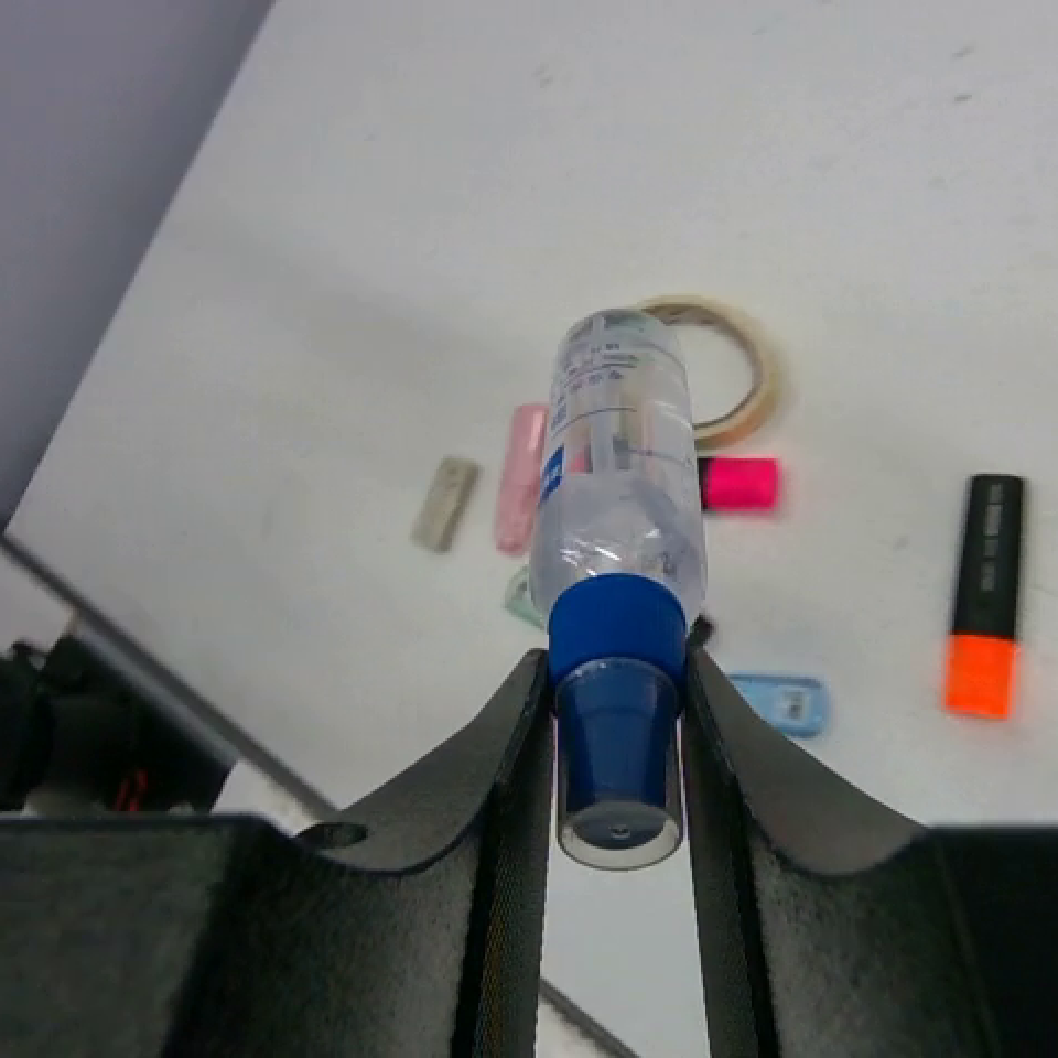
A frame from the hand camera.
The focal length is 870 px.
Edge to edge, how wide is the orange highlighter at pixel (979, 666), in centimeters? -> 2.4 cm
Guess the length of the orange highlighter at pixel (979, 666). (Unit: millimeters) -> 104 mm
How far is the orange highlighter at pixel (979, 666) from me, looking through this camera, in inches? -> 14.2 in
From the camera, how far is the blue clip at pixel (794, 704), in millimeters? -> 391 mm
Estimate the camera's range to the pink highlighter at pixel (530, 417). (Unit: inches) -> 19.2 in
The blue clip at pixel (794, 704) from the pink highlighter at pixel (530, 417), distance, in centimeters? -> 21.7 cm
